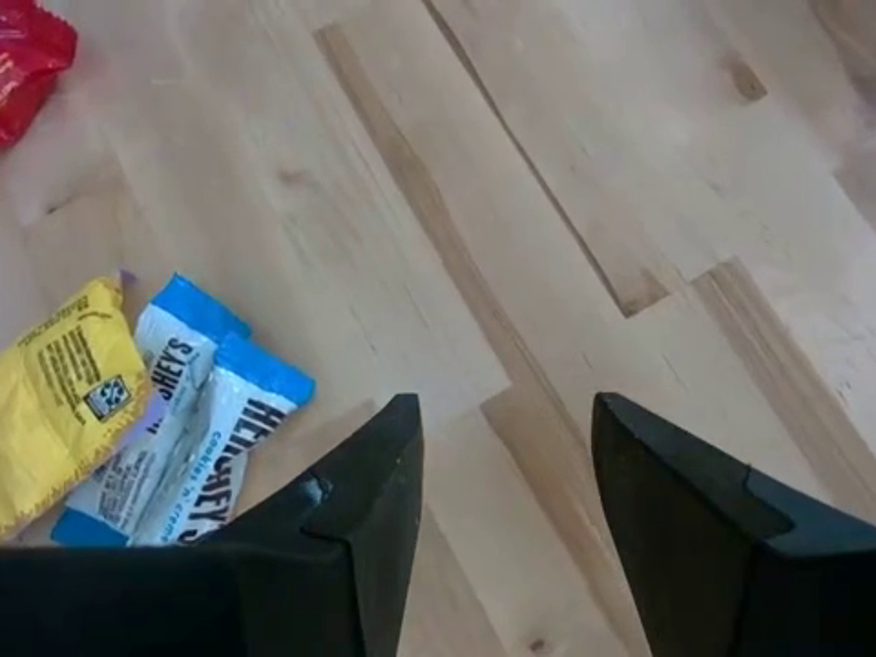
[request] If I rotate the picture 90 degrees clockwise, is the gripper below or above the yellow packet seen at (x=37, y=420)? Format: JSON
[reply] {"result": "below"}
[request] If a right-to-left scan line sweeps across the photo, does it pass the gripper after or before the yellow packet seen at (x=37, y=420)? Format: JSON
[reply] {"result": "before"}
